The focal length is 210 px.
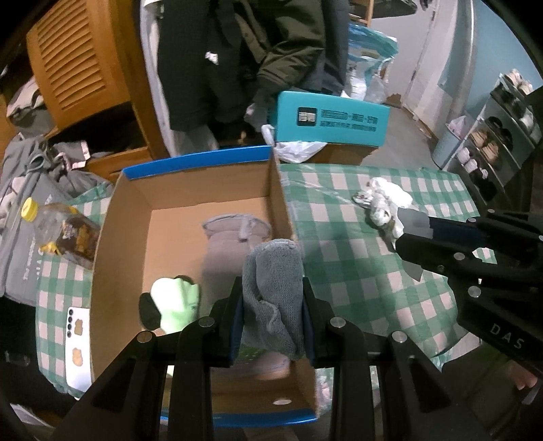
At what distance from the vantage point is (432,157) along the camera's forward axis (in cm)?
107.0

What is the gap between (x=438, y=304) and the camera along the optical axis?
0.273 m

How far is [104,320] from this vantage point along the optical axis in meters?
0.166

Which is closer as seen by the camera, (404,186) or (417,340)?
(417,340)

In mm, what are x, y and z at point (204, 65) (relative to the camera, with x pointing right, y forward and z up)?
(-162, 378, 402)

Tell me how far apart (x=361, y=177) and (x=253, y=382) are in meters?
0.407

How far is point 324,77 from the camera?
1.421 ft

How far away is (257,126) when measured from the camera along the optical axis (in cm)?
58.4

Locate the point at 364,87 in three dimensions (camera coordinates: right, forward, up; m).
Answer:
(0.275, 0.455, 0.412)

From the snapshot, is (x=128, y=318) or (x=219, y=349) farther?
(x=128, y=318)

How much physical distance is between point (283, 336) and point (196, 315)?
0.193 metres

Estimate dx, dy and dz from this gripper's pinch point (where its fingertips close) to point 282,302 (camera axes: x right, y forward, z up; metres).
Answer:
(0.006, -0.038, 0.000)

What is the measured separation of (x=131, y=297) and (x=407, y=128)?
1856 mm

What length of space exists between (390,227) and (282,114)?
35.7cm

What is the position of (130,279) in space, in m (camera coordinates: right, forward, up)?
(-0.200, 0.242, -0.072)

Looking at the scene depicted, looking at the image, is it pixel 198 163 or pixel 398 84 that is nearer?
pixel 198 163

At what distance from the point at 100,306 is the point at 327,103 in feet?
1.953

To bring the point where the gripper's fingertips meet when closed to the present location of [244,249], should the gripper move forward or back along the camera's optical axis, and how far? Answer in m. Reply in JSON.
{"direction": "forward", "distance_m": 0.120}

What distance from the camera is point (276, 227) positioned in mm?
291

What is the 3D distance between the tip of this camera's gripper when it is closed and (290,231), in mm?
77

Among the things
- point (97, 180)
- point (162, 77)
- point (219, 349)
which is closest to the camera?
point (219, 349)

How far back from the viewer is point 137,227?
28.2cm

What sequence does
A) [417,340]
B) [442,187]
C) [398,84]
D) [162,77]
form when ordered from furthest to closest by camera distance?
[398,84], [442,187], [162,77], [417,340]

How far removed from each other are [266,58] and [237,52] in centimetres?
8.1

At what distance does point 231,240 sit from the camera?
0.253 m

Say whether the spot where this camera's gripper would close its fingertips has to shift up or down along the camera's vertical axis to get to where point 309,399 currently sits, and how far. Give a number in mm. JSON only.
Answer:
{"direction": "down", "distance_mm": 130}

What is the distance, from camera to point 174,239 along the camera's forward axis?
0.311 meters
